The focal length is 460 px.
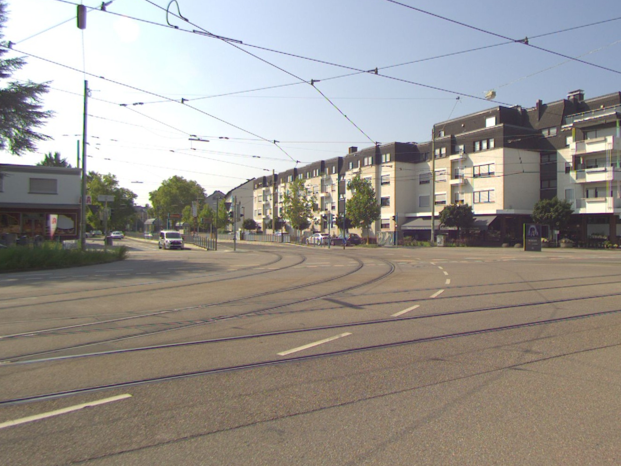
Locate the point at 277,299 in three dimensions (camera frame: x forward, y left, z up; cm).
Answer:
(1018, 71, -139)

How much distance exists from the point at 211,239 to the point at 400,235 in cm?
2207

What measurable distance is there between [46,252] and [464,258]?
20.7 meters

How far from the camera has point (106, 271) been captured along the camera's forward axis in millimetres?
17098

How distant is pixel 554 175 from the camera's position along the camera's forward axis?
158 feet

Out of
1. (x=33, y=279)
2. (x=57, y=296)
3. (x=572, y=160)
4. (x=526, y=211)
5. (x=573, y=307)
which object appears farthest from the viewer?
(x=526, y=211)

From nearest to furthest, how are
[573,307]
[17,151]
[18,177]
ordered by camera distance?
[573,307] → [17,151] → [18,177]

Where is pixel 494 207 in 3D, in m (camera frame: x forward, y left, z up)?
(46.04, -18.81, 2.56)

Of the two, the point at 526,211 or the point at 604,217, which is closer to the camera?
the point at 604,217

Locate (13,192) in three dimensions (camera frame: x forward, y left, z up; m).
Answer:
(42.00, 26.25, 3.45)

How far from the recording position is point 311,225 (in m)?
76.2

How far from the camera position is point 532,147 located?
49845mm

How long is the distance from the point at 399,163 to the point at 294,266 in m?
42.5

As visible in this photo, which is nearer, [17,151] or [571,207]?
[17,151]

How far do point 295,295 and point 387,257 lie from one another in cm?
1433

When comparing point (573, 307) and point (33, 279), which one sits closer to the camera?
point (573, 307)

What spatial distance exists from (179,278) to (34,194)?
35.4 m

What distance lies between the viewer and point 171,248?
39731mm

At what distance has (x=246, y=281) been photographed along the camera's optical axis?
13797mm

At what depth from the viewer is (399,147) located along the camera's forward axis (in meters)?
58.5

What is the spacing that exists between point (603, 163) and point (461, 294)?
4000 centimetres

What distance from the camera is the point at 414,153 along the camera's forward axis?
59157 mm

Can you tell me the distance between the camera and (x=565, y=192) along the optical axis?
4714 cm
